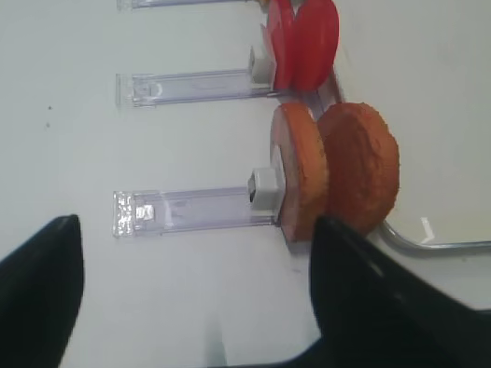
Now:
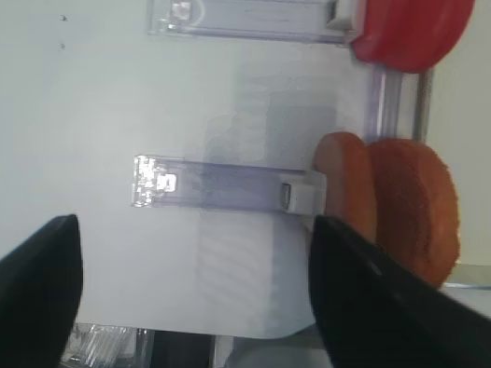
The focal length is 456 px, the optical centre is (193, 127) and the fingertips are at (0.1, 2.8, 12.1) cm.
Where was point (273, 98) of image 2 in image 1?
[227, 138]
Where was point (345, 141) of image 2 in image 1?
[289, 109]
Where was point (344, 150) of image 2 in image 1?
[289, 116]
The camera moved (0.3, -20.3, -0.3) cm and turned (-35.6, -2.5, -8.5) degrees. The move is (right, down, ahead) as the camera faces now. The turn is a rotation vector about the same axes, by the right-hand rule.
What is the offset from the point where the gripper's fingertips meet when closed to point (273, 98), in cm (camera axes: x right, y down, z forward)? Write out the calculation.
In image 1: (227, 138)
Lens distortion: small
Without the rotation = (227, 138) rotated by (35.6, 2.5, 8.5) degrees = (279, -174)
Parallax in y = -174 - 98 = -272 px
Pixels from centre = -174 - 127 = -301 px
Depth = (focal length × move down - pixels from centre × move ahead) / parallax = (456 × (-20.3) - (-301) × (-0.3)) / (-272) = (-9256.8 - 90.3) / (-272) = -9347.1 / (-272) = 34.4 cm
Right of the camera = (x - centre x) × depth / focal length = (273 - 193) × 34.4 / 456 = 6.0 cm
Down from the camera = (y - centre y) × depth / focal length = (98 - 127) × 34.4 / 456 = -2.2 cm
Offset = (right, down, depth) - fingertips = (6.0, -2.2, 34.4) - (0.1, 2.8, 12.1) = (5.9, -5.0, 22.3) cm
Would closing now pinch that exact spot? no
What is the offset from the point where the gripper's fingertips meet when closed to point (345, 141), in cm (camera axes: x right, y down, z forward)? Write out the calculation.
In image 1: (289, 109)
Lens distortion: small
Without the rotation = (289, 109) rotated by (35.6, 2.5, 8.5) degrees = (365, -206)
Parallax in y = -206 - 141 = -347 px
Pixels from centre = -206 - 127 = -333 px
Depth = (focal length × move down - pixels from centre × move ahead) / parallax = (456 × (-20.3) - (-333) × (-0.3)) / (-347) = (-9256.8 - 99.9) / (-347) = -9356.7 / (-347) = 27.0 cm
Right of the camera = (x - centre x) × depth / focal length = (345 - 193) × 27.0 / 456 = 9.0 cm
Down from the camera = (y - centre y) × depth / focal length = (141 - 127) × 27.0 / 456 = 0.8 cm
Offset = (right, down, depth) - fingertips = (9.0, 0.8, 27.0) - (0.1, 2.8, 12.1) = (8.9, -2.0, 14.9) cm
Would closing now pinch that exact spot? no
